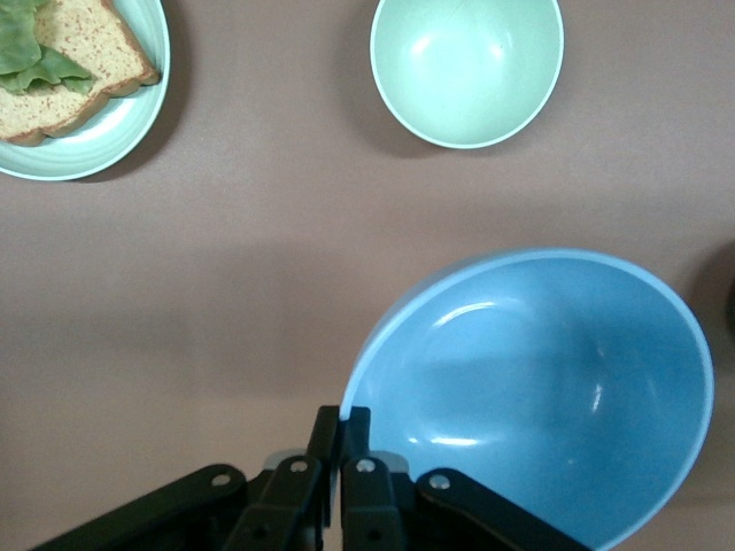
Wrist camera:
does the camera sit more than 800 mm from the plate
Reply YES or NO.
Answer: NO.
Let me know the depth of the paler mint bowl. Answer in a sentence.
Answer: Relative to the camera, the paler mint bowl sits at a depth of 351 mm.
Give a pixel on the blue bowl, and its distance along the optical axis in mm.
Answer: (541, 389), 192 mm
